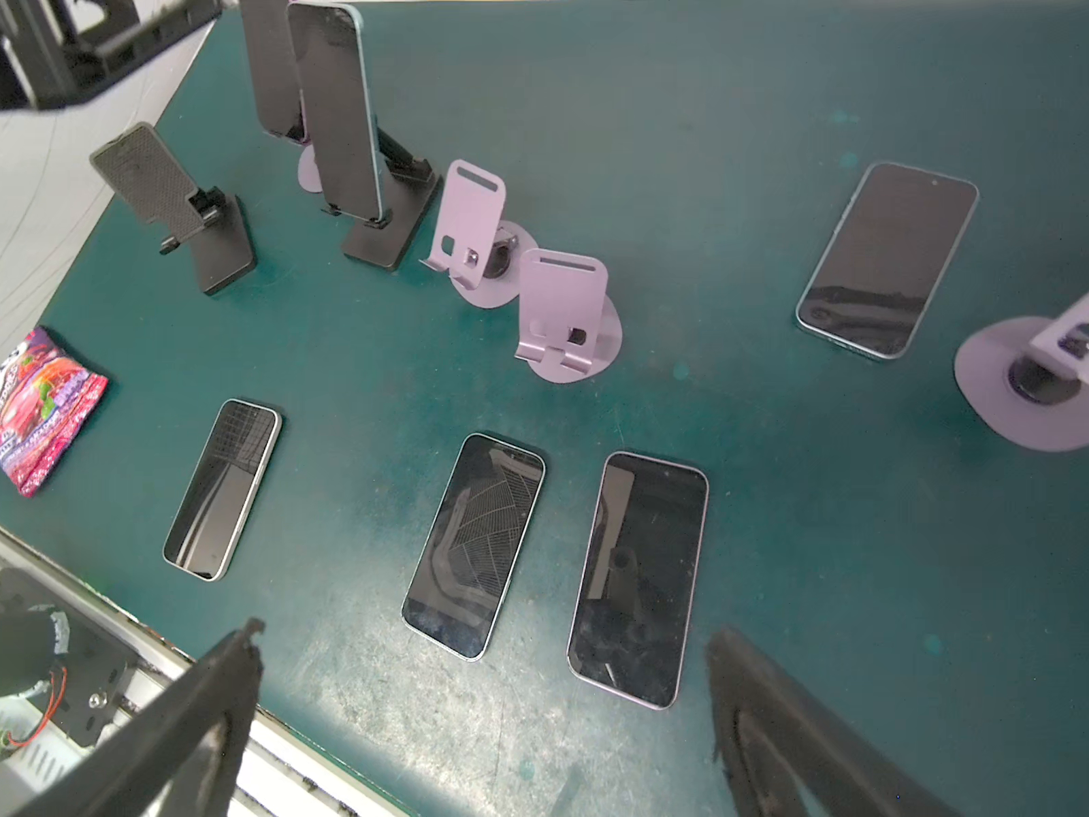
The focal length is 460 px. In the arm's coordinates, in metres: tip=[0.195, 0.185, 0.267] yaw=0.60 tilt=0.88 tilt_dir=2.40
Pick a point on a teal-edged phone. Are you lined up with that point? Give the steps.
Teal-edged phone: at (344, 120)
Going straight down, the gripper lands at: (574, 609)
Offset right in the image ≈ -0.147 m
Offset up in the image ≈ 0.345 m
Image right, in the arm's axes = (cos(yaw), sin(yaw)) = (cos(0.60), sin(0.60)) = (0.825, 0.565)
Image up, in the arm's axes = (-sin(yaw), cos(yaw)) = (-0.565, 0.825)
Move = offset right * image right + offset up * image up = -0.147 * (0.825, 0.565) + 0.345 * (-0.565, 0.825) = (-0.316, 0.202) m
New position = tip + move = (0.195, 0.185) + (-0.316, 0.202) = (-0.121, 0.387) m
Distance to move = sqrt((-0.316)^2 + 0.202^2) = 0.375 m
Lined up (within 0.02 m)? 0.375 >= 0.02, so no
